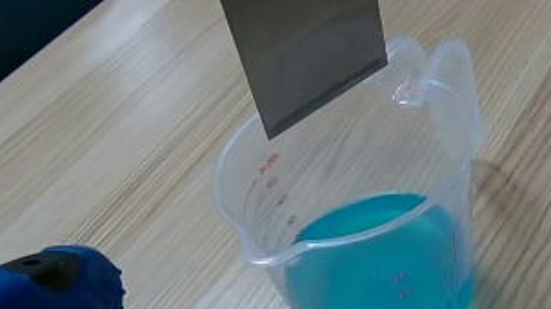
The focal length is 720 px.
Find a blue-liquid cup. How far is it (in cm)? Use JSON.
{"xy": [351, 206], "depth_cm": 32.2}
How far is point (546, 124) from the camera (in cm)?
36.5
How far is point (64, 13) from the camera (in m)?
0.645
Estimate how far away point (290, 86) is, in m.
0.197
